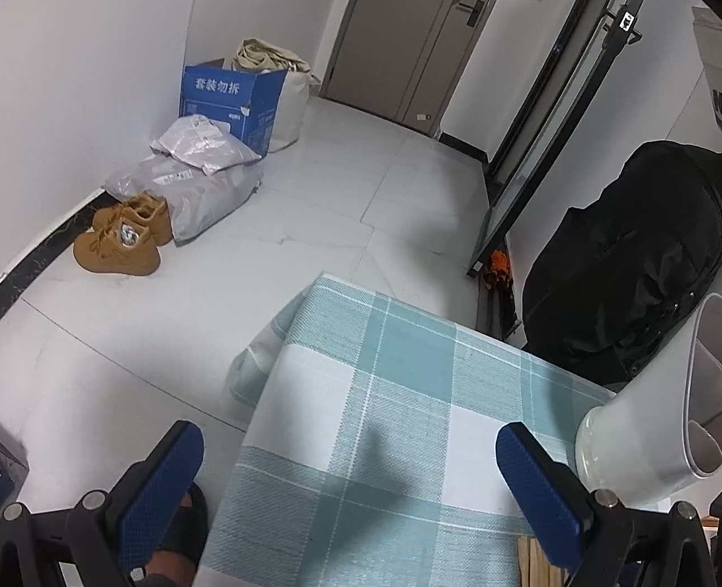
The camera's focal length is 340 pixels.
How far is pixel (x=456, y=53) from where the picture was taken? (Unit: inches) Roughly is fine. Around 68 in.
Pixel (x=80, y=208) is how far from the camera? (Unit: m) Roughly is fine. Somewhere near 0.68 m.
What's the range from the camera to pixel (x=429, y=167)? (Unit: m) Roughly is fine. Close to 1.69 m.
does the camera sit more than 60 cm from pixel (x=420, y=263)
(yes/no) yes
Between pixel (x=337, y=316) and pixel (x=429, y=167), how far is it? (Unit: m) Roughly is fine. Close to 1.64 m.
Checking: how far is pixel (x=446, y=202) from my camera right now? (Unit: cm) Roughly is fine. 145 cm or so.
